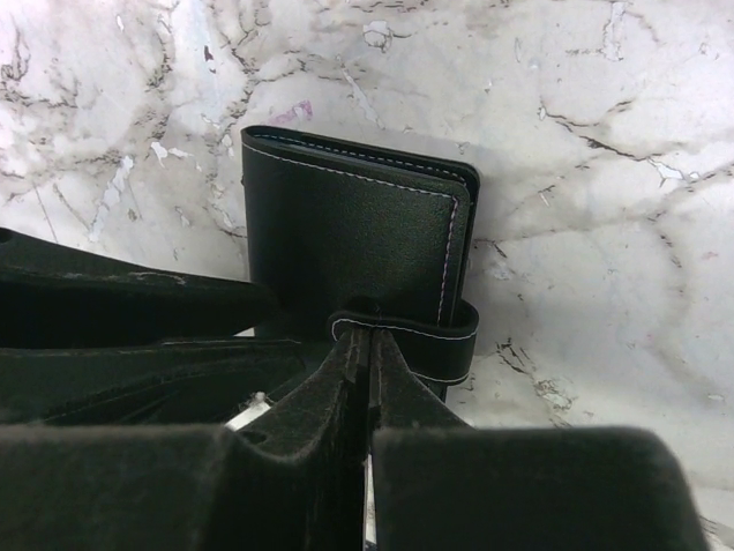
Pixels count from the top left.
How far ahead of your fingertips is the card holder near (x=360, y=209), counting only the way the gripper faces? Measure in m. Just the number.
0.022
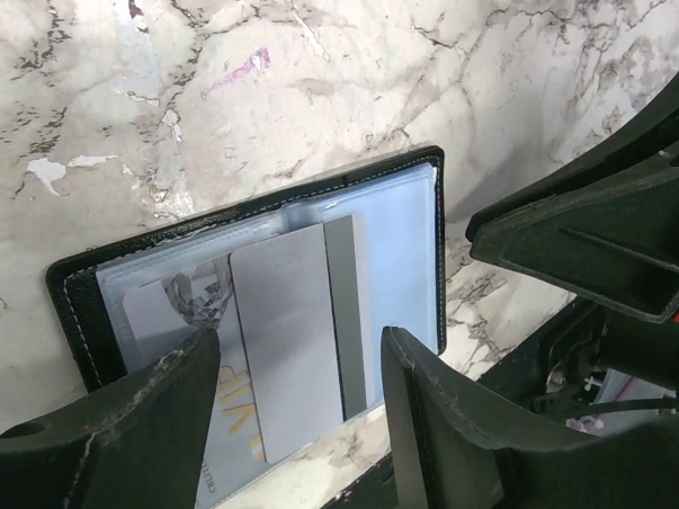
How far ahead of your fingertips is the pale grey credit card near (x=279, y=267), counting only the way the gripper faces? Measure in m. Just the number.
0.027
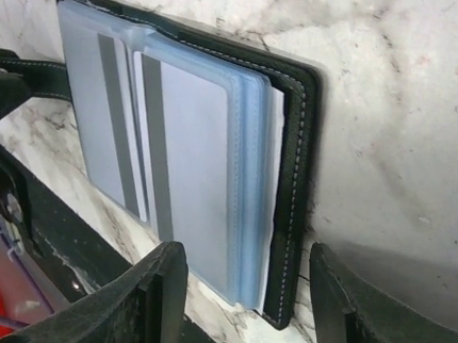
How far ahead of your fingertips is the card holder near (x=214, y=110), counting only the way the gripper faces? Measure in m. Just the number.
0.035
